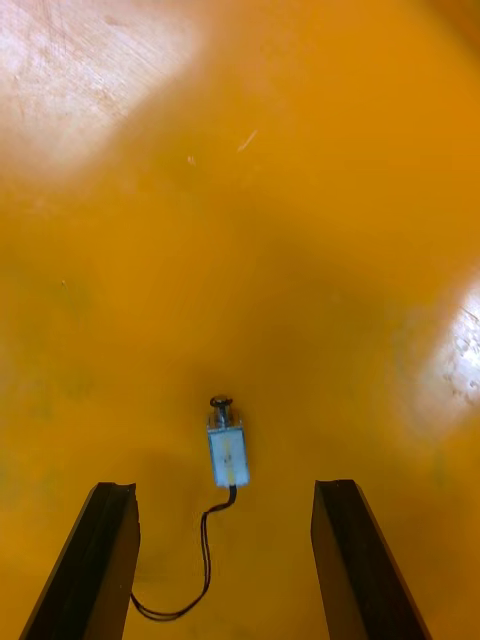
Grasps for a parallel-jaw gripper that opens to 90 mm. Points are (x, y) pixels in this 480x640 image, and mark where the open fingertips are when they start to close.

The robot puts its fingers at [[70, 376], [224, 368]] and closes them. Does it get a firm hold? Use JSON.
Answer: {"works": false, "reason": "misses"}

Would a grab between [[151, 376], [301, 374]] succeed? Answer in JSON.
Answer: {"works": false, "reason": "slips"}

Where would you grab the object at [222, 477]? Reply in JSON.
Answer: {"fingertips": [[170, 437], [276, 425]]}

